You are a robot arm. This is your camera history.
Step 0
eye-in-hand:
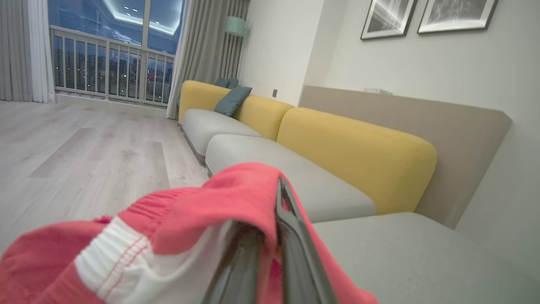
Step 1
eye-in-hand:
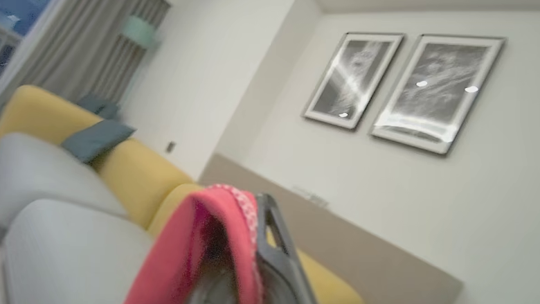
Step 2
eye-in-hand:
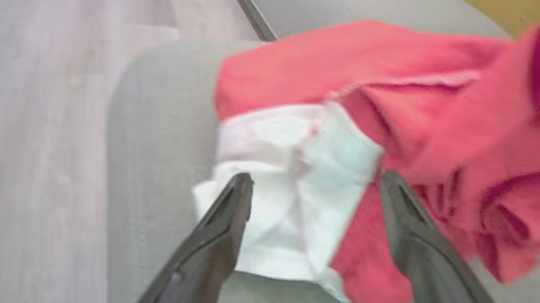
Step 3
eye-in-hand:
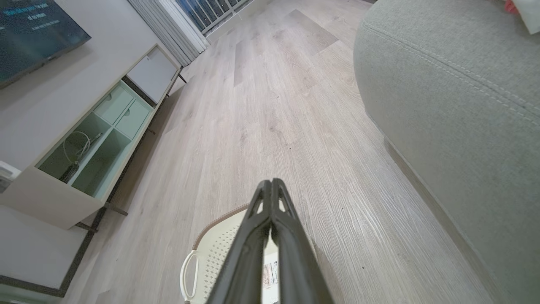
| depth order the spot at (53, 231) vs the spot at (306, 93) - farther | The spot at (53, 231) |
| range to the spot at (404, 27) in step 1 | 2.09 m |
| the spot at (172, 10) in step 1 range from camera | 3.93 m |
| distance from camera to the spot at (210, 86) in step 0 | 2.96 m |
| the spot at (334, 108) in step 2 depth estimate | 0.16 m |
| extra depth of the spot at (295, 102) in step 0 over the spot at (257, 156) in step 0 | 1.19 m |
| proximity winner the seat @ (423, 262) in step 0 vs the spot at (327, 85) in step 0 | The seat @ (423, 262) in step 0 |
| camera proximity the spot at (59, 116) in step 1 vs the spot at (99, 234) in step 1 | The spot at (99, 234) in step 1 |
